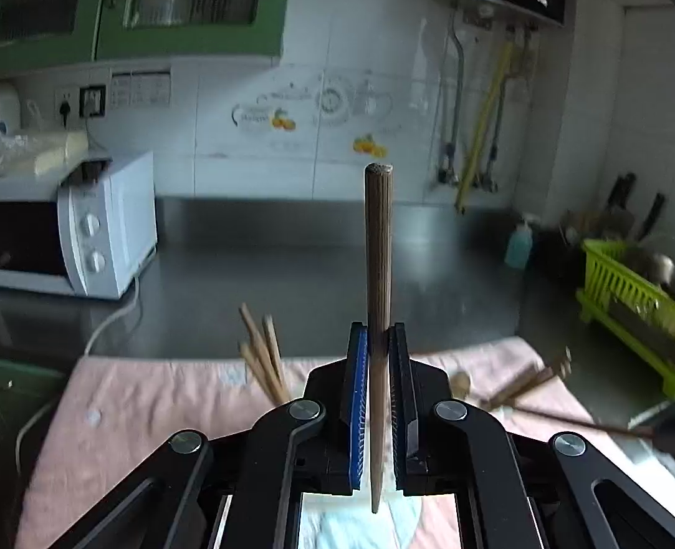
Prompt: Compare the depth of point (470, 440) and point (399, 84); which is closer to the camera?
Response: point (470, 440)

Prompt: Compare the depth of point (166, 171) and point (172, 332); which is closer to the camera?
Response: point (172, 332)

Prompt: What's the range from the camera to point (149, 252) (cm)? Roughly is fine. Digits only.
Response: 91

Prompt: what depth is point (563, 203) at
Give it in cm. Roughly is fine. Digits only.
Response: 102

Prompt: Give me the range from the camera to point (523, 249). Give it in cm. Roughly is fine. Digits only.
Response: 103

